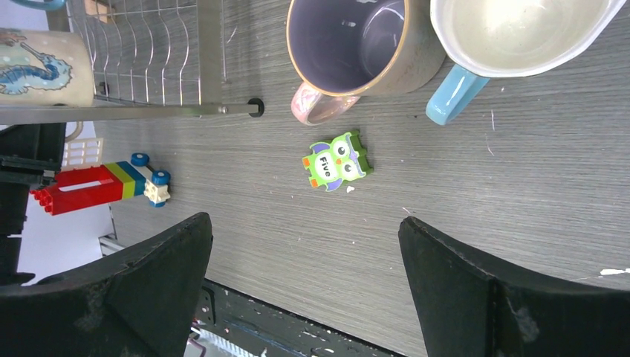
Suppose the blue mug at (462,85) leans over sideways onto the purple-lined mug at (366,51). Which side of the blue mug at (462,85) should be propped, left or right, camera's view? Return JSON.
Answer: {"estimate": "left"}
After rotating the picture a whole turn, is the purple-lined mug at (366,51) on the right or left of the blue mug at (462,85)? Return JSON.
Answer: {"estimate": "left"}
